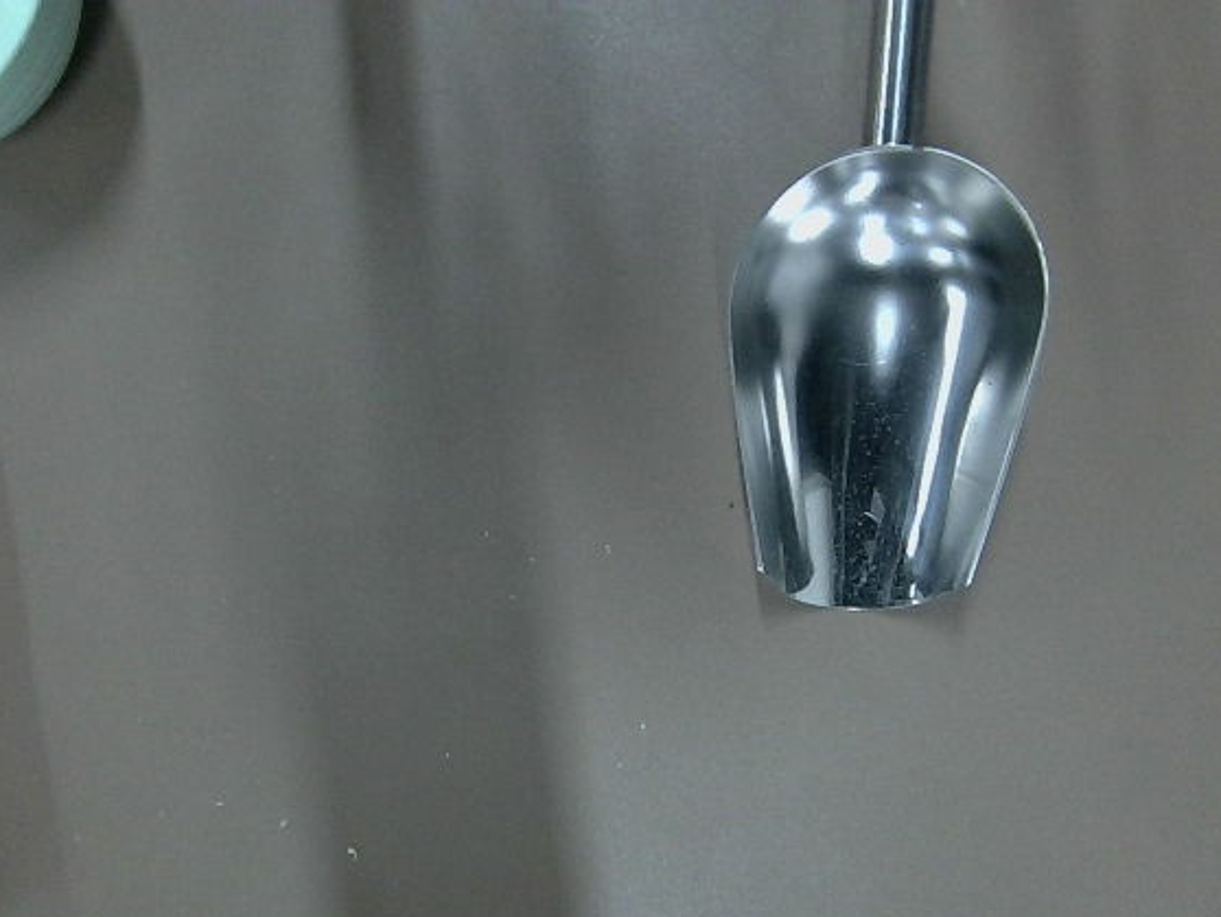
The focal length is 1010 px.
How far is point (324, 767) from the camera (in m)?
0.36
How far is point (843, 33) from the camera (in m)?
0.35
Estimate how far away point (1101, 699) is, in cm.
34.2
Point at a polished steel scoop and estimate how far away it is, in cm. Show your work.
Position in the image: (891, 405)
Opposite edges: (729, 305), (1044, 305)
Span in pixels = 1044 - 729 = 315 px
True span ≈ 9.5 cm
Distance = focal length * true span / span in pixels = 1010 * 9.5 / 315 = 30.5 cm
